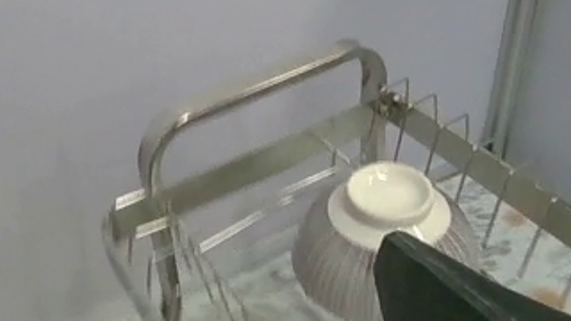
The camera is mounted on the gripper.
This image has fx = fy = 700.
[INFO] forward gripper travel left to the white bowl @ (384,200) (cm): 15.3
[INFO] forward gripper travel left to the shiny silver dish rack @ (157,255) (cm): 16.0
[INFO] the white bowl @ (384,200) sideways distance from gripper (cm; positive means left): -11.4
[INFO] sideways alignment to the shiny silver dish rack (cm; use signs: + is left): 1.8
